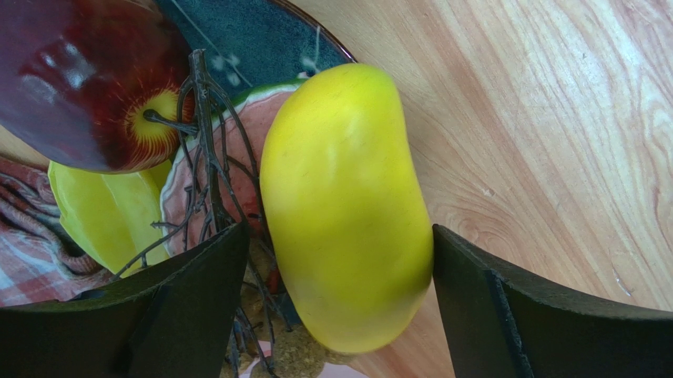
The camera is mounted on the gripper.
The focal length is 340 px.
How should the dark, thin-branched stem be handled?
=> Gently, to avoid snapping its branches.
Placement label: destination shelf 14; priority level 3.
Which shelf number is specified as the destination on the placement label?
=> The specified destination is shelf 14.
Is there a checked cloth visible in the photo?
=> Yes, a checked cloth is visible at the left side of the photo.
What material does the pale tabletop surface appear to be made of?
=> Wood or a wood-effect laminate.
From the camera, how far is the dark plate near (252, 43)? Round it.
=> ~0.15 m
